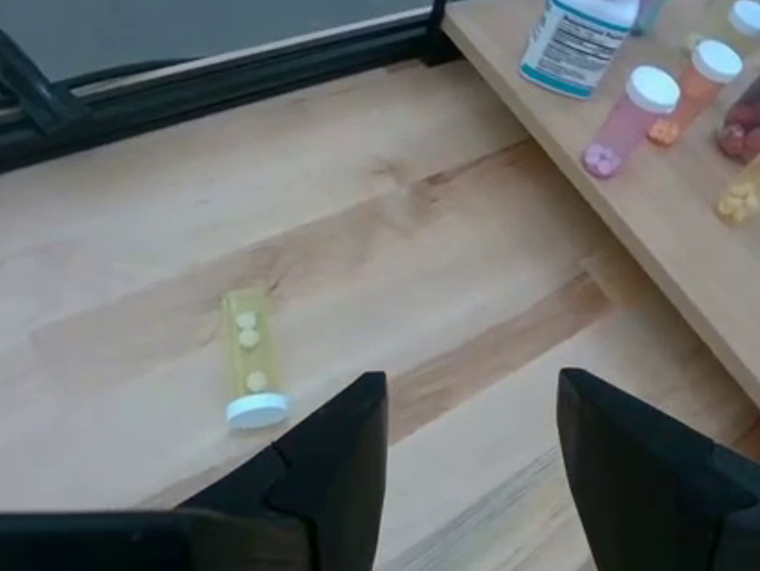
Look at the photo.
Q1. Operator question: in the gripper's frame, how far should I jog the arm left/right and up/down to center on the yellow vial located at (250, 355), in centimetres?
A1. Shift 9.3 cm left and 7.1 cm down.

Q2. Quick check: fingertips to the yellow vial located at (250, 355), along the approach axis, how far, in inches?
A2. Approx. 6.5 in.

